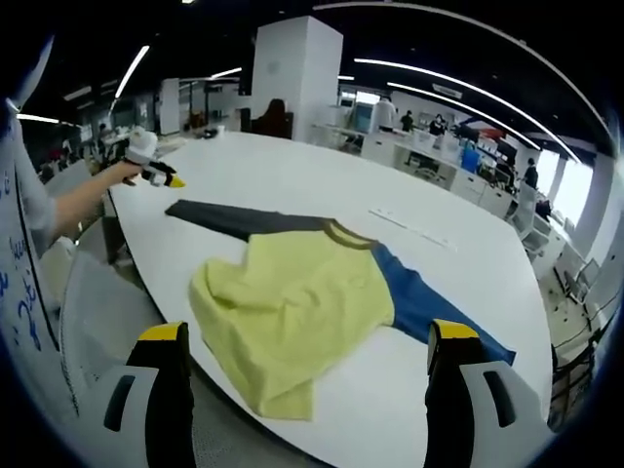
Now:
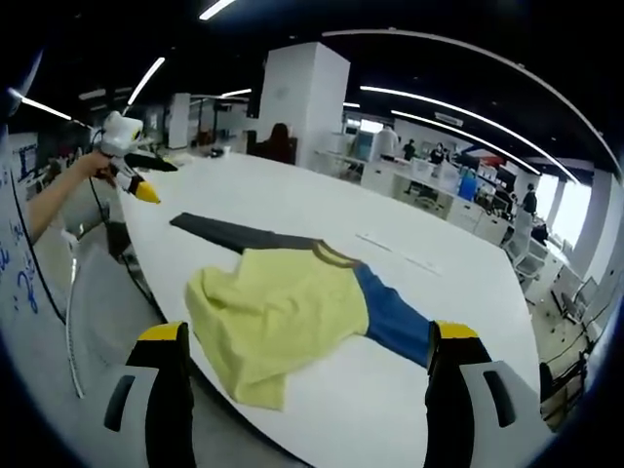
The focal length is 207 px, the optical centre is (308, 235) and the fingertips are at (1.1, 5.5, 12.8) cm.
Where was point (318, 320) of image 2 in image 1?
[341, 313]
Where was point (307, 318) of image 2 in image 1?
[329, 312]
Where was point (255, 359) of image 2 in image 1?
[277, 367]
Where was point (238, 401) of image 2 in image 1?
[263, 415]
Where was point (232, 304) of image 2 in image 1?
[243, 303]
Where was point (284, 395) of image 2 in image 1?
[312, 403]
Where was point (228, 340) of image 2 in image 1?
[244, 347]
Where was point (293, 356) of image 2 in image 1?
[318, 358]
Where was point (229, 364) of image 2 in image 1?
[248, 376]
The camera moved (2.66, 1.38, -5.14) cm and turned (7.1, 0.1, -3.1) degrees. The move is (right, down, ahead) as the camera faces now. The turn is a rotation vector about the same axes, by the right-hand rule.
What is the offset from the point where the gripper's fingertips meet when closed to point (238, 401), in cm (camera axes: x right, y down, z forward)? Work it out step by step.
Match in image 1: (263, 415)
Lens distortion: too large to triangulate
Estimated depth ≈ 19.6 cm
Right of the camera ≈ -9.3 cm
Down from the camera ≈ 22.1 cm
Offset = (right, down, depth) - fingertips = (-9.3, 22.1, 19.6) - (1.1, 5.5, 12.8) = (-10.4, 16.6, 6.8) cm
Between the fingers? no
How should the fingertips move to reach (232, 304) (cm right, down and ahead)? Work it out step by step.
Match in image 1: (243, 303)
Lens distortion: too large to triangulate
Estimated depth ≈ 33.6 cm
Right of the camera ≈ -13.5 cm
Down from the camera ≈ 12.4 cm
Offset = (right, down, depth) - fingertips = (-13.5, 12.4, 33.6) - (1.1, 5.5, 12.8) = (-14.6, 6.9, 20.8) cm
Between the fingers? no
